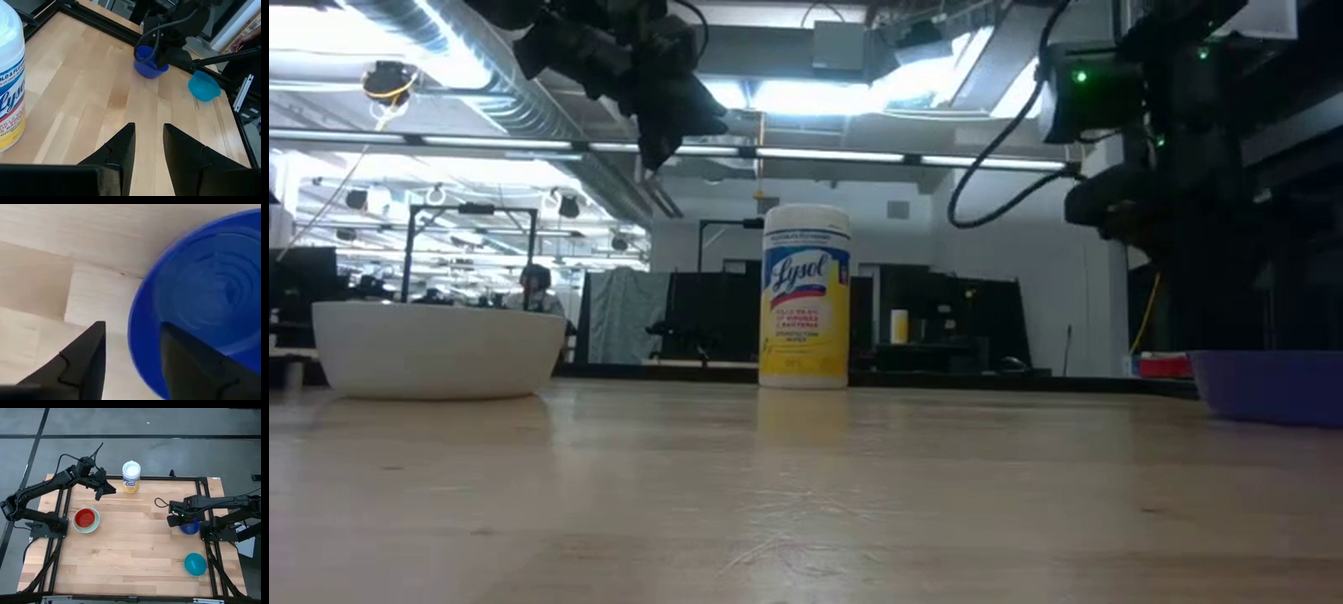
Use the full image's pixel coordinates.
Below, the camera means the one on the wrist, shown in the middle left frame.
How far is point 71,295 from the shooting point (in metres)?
0.168

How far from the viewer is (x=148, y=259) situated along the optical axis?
0.521 ft

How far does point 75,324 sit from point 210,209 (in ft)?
0.366

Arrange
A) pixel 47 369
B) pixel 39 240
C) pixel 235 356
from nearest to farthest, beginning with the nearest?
pixel 47 369, pixel 39 240, pixel 235 356

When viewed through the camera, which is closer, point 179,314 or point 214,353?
point 214,353

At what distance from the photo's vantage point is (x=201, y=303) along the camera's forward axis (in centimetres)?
16.8

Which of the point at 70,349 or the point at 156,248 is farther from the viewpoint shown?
the point at 156,248

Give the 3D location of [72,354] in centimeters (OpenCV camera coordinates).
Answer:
(-1.7, 1.5, 7.5)

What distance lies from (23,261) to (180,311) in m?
0.105

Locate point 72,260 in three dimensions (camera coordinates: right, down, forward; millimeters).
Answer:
(-36, -26, 158)

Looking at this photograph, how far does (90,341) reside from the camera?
85 mm

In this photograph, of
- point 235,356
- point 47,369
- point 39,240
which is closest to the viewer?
point 47,369

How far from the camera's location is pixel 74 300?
0.557 feet

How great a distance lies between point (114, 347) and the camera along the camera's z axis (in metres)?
0.187

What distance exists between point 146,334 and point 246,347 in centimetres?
7.8

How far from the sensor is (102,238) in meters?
0.152

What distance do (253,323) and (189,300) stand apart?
46 millimetres

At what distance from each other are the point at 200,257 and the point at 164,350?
76 mm

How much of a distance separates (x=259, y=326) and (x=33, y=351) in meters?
0.157

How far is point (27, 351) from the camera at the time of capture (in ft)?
0.617

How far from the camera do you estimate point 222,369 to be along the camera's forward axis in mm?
69

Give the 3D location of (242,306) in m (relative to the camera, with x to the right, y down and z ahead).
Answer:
(0.071, 0.003, 0.171)

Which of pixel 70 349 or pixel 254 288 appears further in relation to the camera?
pixel 254 288
